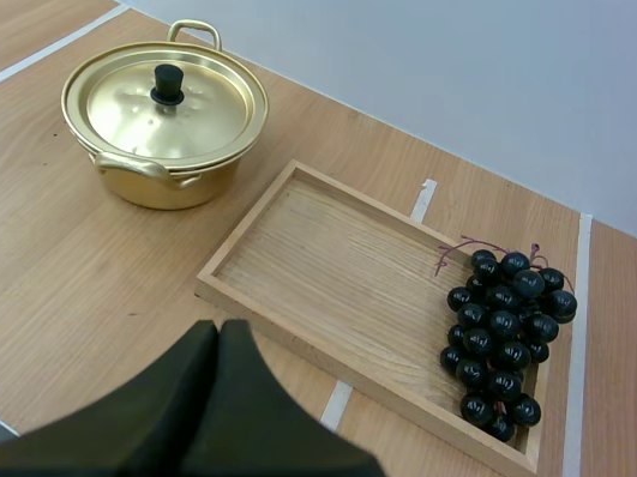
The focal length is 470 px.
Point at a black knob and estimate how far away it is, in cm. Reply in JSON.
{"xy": [168, 77], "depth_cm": 37.0}
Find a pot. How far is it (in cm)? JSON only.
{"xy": [166, 114], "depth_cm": 37.6}
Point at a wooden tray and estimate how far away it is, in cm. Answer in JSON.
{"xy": [328, 270], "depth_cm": 38.8}
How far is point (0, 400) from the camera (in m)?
0.29
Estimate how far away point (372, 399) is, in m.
0.33
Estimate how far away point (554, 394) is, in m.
0.36
